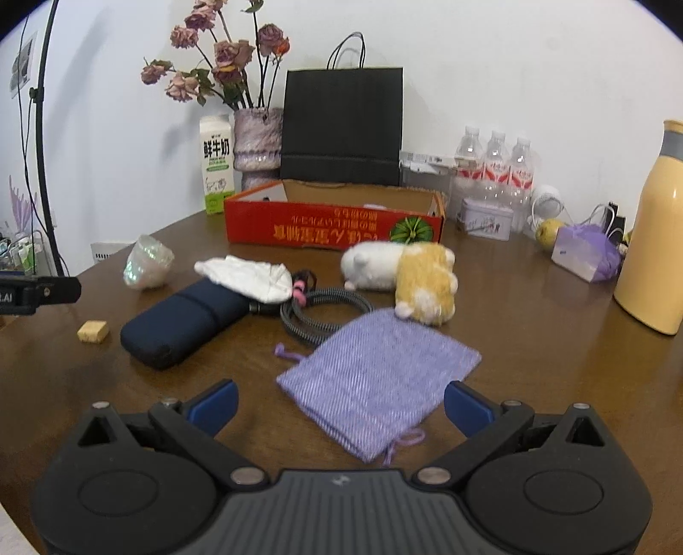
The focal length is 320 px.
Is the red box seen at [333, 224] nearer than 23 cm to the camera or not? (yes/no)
No.

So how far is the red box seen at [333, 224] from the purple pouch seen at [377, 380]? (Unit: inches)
Straight line: 10.6 in.

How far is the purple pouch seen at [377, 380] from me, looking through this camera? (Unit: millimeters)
I'd say 212 mm.

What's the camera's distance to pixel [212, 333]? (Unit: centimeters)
The camera is 25.1 cm from pixel [212, 333].

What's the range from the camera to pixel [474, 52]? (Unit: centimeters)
Maybe 49.3 cm.

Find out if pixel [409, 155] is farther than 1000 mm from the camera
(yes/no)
No.

